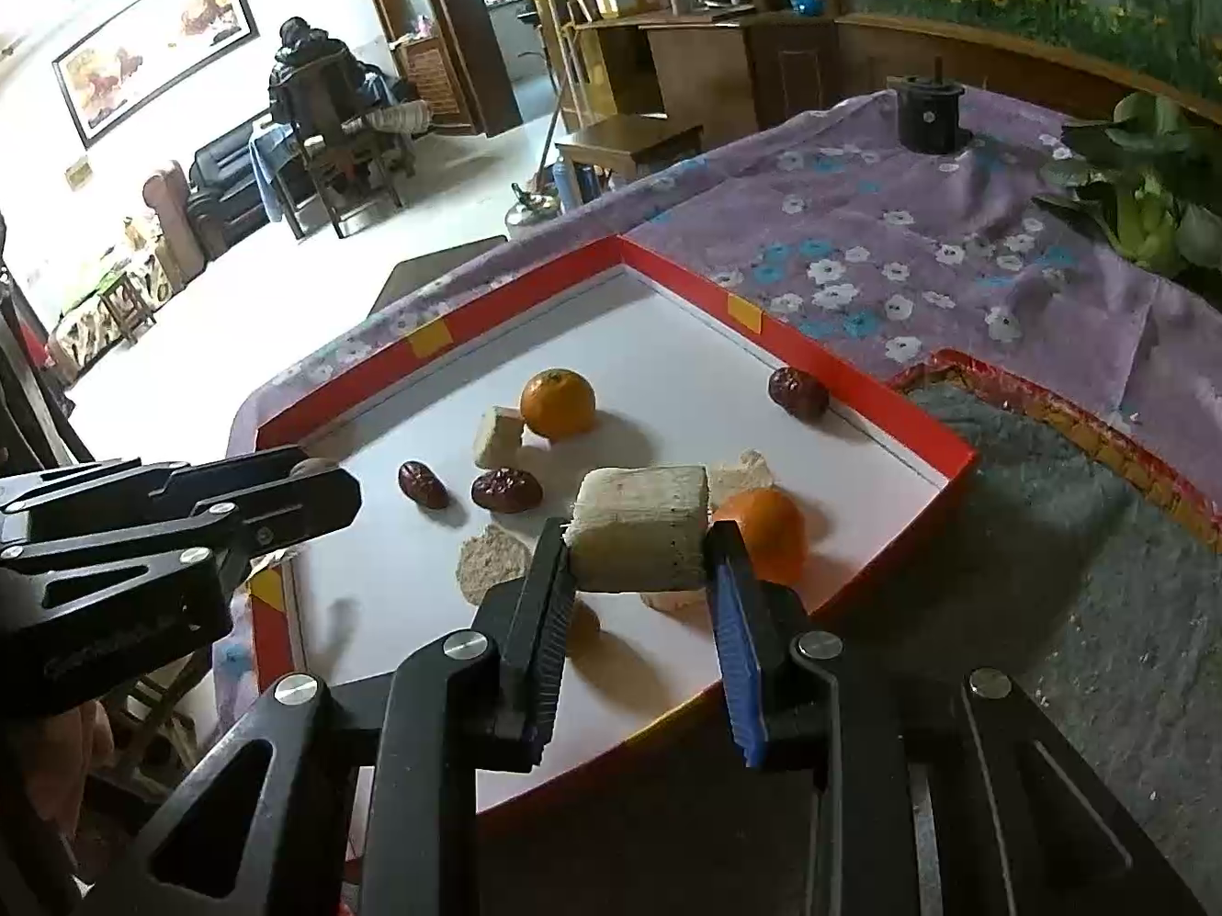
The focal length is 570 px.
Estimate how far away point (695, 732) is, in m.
0.154
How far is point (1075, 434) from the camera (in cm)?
18.9
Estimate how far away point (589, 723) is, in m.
0.161
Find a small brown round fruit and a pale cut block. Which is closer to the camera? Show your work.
Small brown round fruit: pixel (423, 486), depth ≈ 23.7 cm
Pale cut block: pixel (637, 527), depth ≈ 10.8 cm
Depths: 10.8 < 23.7
Closer: pale cut block
